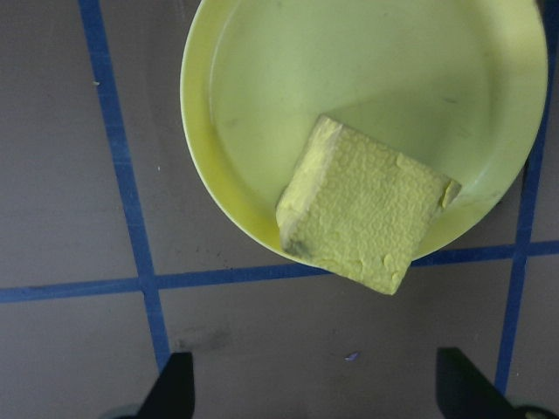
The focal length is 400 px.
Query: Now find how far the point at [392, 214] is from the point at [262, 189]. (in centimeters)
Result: 8.2 cm.
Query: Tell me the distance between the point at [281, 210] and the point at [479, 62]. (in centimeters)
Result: 13.1 cm.
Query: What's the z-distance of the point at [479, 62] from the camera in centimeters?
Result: 21.3 cm.
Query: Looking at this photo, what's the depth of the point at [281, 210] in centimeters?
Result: 20.7 cm.
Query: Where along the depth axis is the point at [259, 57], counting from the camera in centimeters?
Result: 20.6 cm.
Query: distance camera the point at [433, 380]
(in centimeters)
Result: 29.0 cm.
